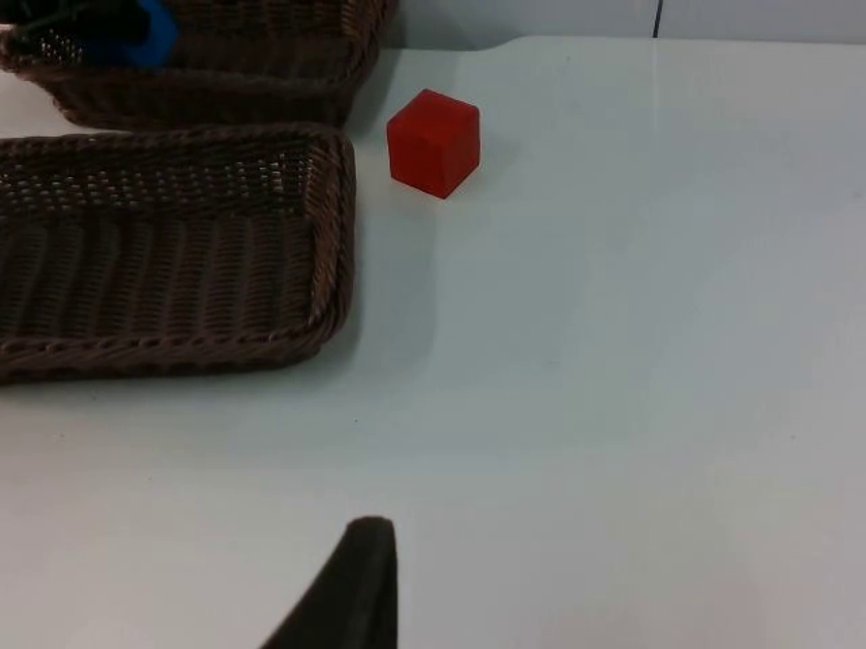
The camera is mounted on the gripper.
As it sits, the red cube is 5.0 cm tall.
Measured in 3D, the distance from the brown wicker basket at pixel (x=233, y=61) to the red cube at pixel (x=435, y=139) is 23.8 cm.
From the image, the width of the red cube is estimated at 7.2 cm.
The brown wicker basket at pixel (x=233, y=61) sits 69.5 cm from the camera.
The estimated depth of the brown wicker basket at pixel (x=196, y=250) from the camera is 55.0 cm.
